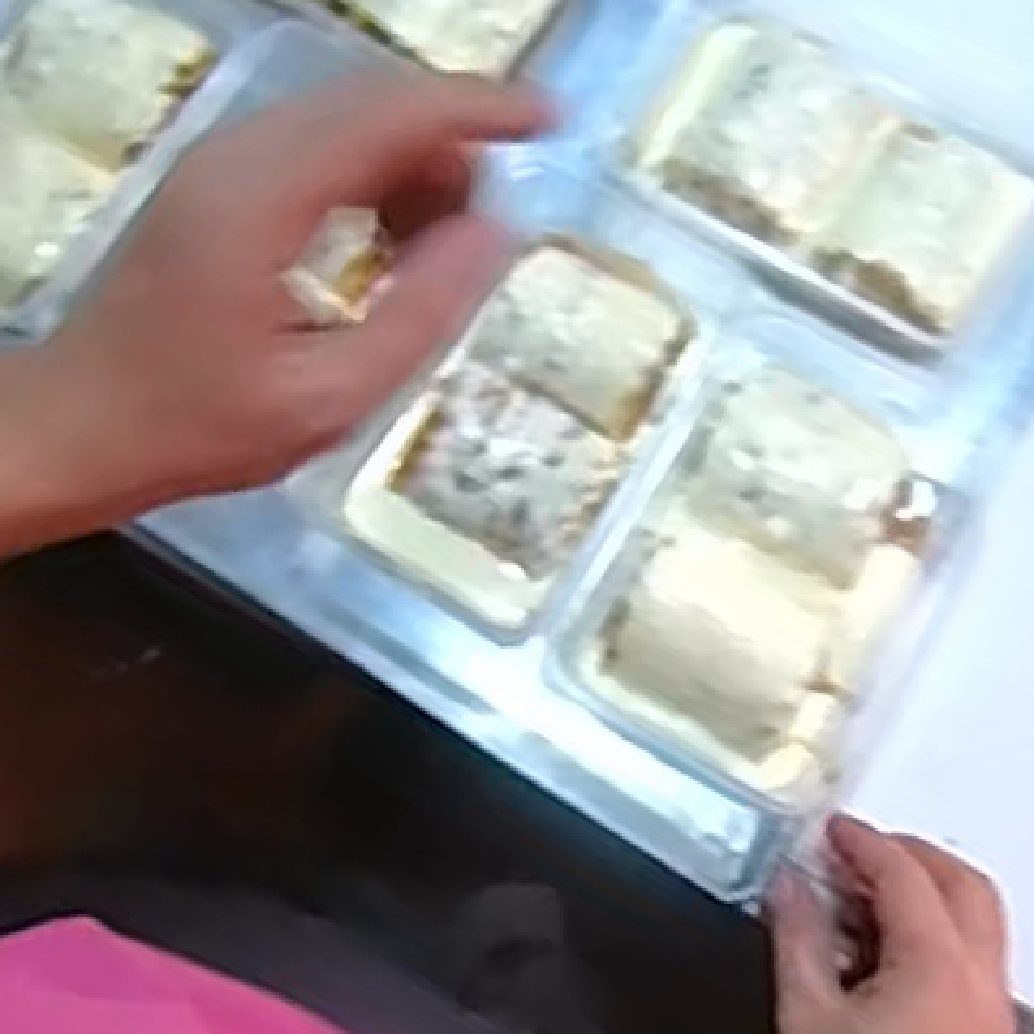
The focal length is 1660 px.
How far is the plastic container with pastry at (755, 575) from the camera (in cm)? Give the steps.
Edge pixels: (855, 391), (675, 750)
Real size: about 15.3 cm
Size in the image = sqrt((855 - 675)^2 + (750 - 391)^2) = 402 px
Distance = focal length * real size / size in the image = 1660 * 15.3 / 402 = 63.2 cm
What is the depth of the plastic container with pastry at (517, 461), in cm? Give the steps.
Edge pixels: (644, 265), (414, 583)
Real size: about 15.5 cm
Size in the image = sqrt((644 - 414)^2 + (583 - 265)^2) = 392 px
Distance = focal length * real size / size in the image = 1660 * 15.5 / 392 = 65.6 cm
